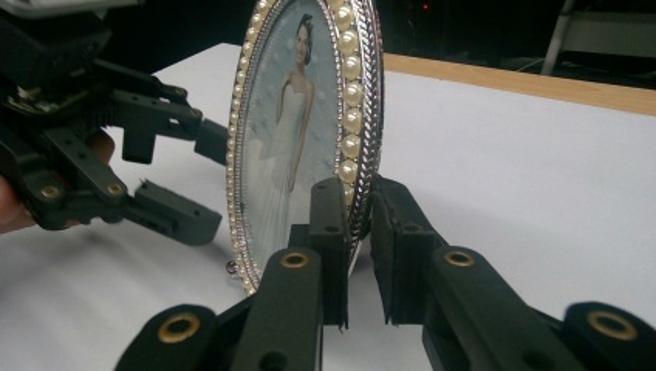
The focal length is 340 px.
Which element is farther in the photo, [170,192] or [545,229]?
[545,229]

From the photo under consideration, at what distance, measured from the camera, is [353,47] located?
9.7 cm

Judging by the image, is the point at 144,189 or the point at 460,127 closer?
the point at 144,189

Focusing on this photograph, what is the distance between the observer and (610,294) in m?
0.181

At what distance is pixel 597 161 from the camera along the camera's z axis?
0.260 meters

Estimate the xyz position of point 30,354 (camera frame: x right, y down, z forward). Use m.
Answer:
(-0.169, 0.097, 0.191)

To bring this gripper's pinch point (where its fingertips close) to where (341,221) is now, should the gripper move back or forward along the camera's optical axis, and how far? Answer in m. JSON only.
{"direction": "back", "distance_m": 0.031}

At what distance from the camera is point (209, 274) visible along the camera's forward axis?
0.220m

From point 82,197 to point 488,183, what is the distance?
10.02 inches

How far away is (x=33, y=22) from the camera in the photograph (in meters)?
0.147

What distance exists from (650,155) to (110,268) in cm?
41.0

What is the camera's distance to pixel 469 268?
0.068 m

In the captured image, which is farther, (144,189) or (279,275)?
(144,189)

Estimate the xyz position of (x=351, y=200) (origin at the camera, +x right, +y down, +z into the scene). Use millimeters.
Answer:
(8, 5, 105)

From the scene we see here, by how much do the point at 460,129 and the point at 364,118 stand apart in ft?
0.802

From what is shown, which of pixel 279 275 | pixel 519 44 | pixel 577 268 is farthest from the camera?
pixel 519 44

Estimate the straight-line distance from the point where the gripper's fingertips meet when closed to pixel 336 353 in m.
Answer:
0.101

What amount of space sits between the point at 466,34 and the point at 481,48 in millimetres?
98

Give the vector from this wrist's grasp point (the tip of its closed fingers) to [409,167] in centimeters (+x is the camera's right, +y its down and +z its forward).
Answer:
(5.9, -2.1, 16.6)

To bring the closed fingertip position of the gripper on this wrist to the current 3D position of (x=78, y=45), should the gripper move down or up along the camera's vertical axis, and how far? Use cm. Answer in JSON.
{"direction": "up", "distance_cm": 7.5}

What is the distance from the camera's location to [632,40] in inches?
52.23

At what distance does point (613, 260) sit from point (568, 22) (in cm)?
160.1

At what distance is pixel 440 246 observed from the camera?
77 millimetres

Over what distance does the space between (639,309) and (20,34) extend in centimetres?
32.1

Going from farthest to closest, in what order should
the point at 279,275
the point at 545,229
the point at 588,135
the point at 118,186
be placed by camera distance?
the point at 588,135, the point at 545,229, the point at 118,186, the point at 279,275

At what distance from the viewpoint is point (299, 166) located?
0.148 m

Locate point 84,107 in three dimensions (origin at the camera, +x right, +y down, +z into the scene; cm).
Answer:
(-13.0, -4.2, 17.8)
